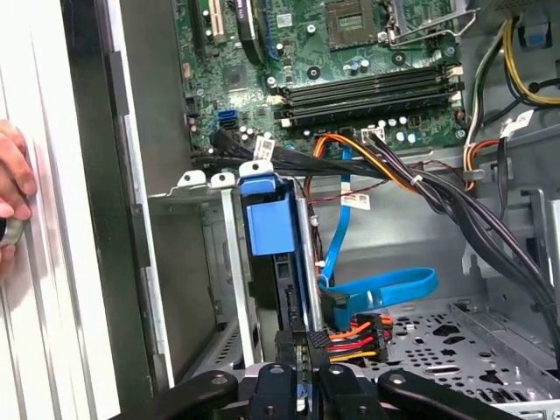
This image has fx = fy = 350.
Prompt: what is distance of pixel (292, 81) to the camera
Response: 31.5 centimetres

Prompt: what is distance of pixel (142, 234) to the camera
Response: 17.3 centimetres

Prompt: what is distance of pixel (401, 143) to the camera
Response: 30.7 centimetres

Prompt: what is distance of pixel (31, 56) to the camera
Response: 35.8 centimetres

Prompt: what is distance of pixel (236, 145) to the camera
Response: 25.8 centimetres

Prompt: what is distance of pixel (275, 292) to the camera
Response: 18.4 centimetres

